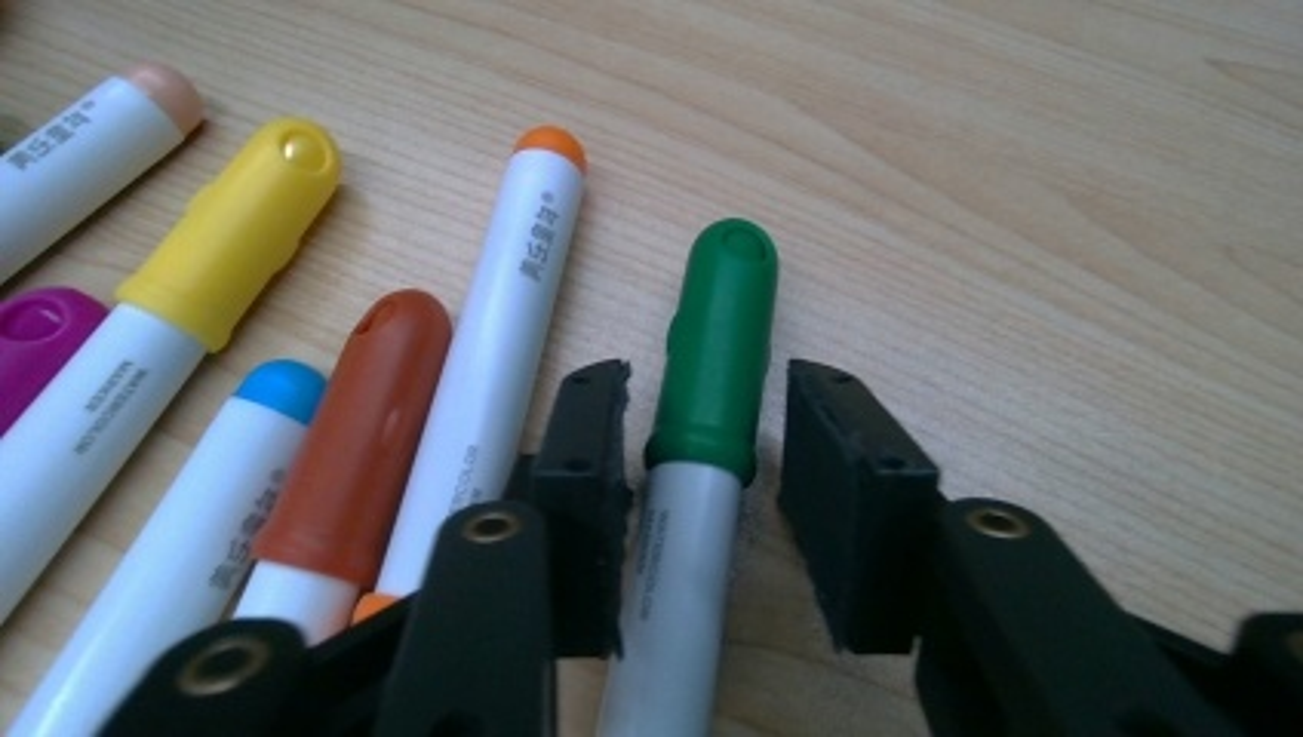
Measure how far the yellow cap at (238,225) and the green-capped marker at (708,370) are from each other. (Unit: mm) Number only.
86
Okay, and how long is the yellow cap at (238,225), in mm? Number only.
44
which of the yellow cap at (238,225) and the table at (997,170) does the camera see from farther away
table
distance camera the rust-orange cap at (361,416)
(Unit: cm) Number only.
10.0
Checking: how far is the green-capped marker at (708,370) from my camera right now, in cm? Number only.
10.0
